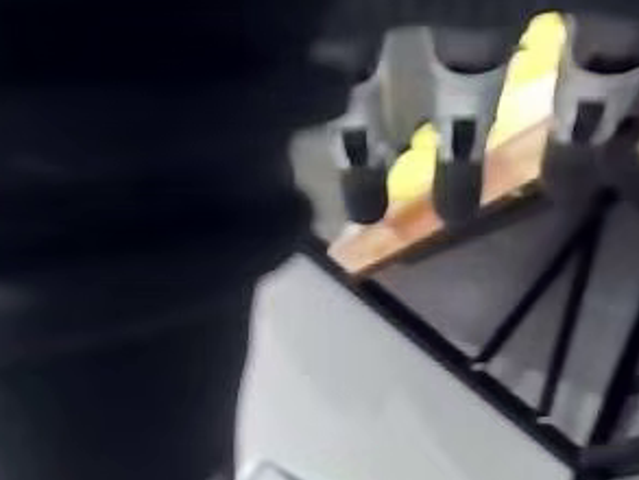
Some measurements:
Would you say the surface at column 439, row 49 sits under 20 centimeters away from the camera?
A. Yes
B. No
A
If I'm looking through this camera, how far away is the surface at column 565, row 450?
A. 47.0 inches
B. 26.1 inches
A
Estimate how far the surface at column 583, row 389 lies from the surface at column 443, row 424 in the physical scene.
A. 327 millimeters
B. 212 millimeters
A
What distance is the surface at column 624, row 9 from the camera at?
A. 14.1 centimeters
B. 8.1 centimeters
B
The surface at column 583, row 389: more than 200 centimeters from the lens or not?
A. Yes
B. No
B
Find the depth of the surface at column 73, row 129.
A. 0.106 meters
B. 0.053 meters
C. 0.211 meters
B
